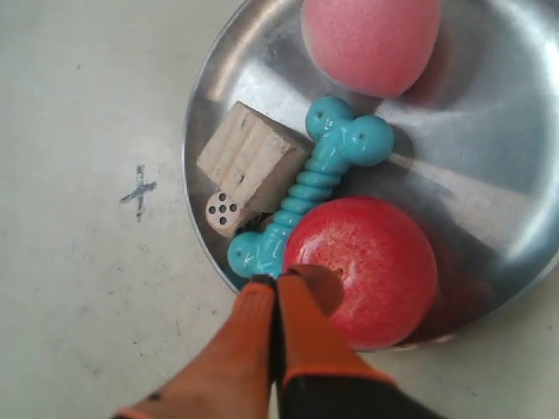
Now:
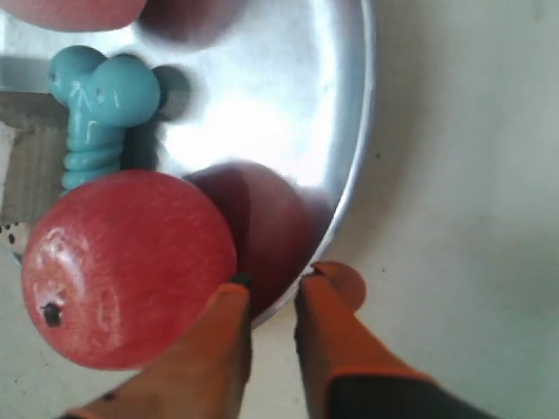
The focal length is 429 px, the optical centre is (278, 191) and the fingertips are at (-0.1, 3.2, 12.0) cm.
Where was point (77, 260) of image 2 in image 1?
[365, 251]
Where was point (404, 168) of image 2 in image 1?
out of view
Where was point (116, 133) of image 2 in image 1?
[346, 167]
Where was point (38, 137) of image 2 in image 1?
[295, 154]
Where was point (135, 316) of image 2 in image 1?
[396, 305]
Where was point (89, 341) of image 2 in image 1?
[356, 312]
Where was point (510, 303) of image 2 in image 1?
out of view
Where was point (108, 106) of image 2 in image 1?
[357, 147]
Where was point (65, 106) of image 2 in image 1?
[314, 138]
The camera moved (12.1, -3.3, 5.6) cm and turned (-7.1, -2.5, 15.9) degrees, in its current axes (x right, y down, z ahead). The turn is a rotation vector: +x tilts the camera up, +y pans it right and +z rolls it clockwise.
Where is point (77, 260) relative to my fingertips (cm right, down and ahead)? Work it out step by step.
Match in image 1: (365, 251)
Lens distortion: small
With the camera's turn undone = (365, 251) rotated by (7.1, 2.5, -15.9) degrees = (390, 170)
Parallax in x = 390 - 77 = 313 px
Pixels from centre = 390 - 278 = 112 px
Depth = (focal length * move right - pixels from centre * move ahead) / parallax = (429 * 12.1 - 112 * 5.6) / 313 = (5190.9 - 627.2) / 313 = 4563.7 / 313 = 14.6 cm
Right of the camera = (x - centre x) * depth / focal length = (77 - 278) * 14.6 / 429 = -6.8 cm
Down from the camera = (y - centre y) * depth / focal length = (260 - 191) * 14.6 / 429 = 2.3 cm
Offset = (right, down, depth) - fingertips = (-6.8, 2.3, 14.6) - (-0.1, 3.2, 12.0) = (-6.7, -0.9, 2.6) cm
Between the fingers? no
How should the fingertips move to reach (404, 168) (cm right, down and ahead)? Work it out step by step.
Match in image 1: out of view, so can't triangulate
Estimated depth: about 16.4 cm
Right of the camera = (x - centre x) * depth / focal length = (404 - 278) * 16.4 / 429 = 4.8 cm
Down from the camera = (y - centre y) * depth / focal length = (168 - 191) * 16.4 / 429 = -0.9 cm
Offset = (right, down, depth) - fingertips = (4.8, -0.9, 16.4) - (-0.1, 3.2, 12.0) = (4.9, -4.1, 4.4) cm
Between the fingers? no
